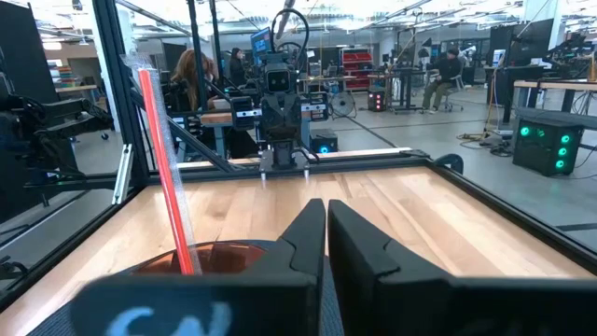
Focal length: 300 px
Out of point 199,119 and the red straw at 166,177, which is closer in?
It's the red straw at 166,177.
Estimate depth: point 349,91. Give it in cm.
About 428.4 centimetres from the camera.
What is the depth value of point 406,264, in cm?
6.2 centimetres.
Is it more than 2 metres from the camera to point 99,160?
Yes.
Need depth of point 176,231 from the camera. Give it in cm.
Looks like 15.4 centimetres.
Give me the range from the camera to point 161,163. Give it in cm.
I'd estimate 15.0 centimetres.
